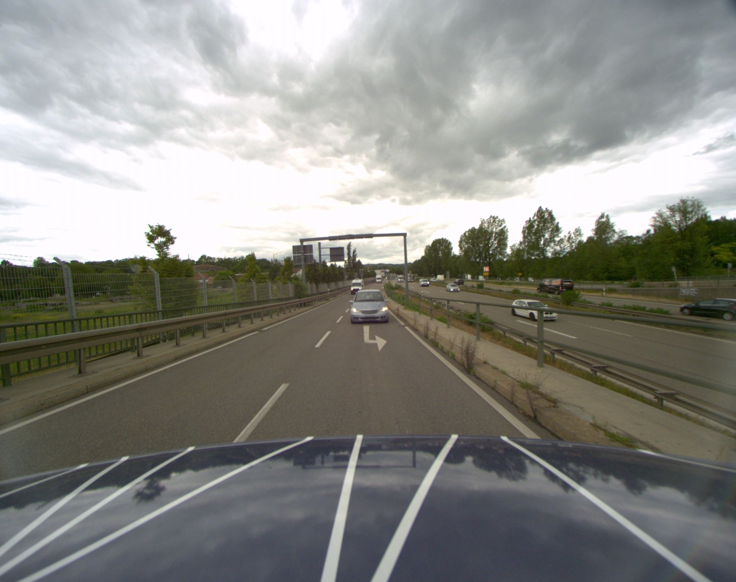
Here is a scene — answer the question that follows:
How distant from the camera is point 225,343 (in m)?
9.08

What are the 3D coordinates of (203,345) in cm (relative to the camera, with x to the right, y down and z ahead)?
(-507, 167, 842)

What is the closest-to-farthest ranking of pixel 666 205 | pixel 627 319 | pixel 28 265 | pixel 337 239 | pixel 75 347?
1. pixel 75 347
2. pixel 28 265
3. pixel 627 319
4. pixel 337 239
5. pixel 666 205

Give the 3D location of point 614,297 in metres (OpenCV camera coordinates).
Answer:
(31.30, 0.83, 36.86)

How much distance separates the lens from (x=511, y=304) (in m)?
24.9

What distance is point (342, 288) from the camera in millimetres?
54286

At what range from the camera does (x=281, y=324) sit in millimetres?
14620

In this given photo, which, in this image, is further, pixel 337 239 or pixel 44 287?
pixel 337 239

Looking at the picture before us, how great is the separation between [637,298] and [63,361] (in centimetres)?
4771

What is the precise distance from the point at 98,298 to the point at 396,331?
347 inches

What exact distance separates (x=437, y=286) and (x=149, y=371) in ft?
219

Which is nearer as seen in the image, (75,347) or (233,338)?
(75,347)

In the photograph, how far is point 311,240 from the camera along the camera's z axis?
30.1 metres

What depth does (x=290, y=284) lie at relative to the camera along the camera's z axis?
76.2 ft

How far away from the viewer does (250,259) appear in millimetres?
18704

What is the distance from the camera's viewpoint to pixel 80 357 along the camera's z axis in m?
4.89

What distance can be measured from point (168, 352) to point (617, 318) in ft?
93.3

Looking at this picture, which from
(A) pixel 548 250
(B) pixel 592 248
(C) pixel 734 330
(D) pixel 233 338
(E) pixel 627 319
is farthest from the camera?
(A) pixel 548 250

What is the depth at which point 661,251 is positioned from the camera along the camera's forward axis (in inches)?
2102

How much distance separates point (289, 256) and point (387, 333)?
18299 mm

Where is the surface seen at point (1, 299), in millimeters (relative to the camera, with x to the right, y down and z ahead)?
(-6296, 140, 4613)

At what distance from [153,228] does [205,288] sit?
290 centimetres

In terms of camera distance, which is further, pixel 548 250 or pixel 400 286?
pixel 548 250
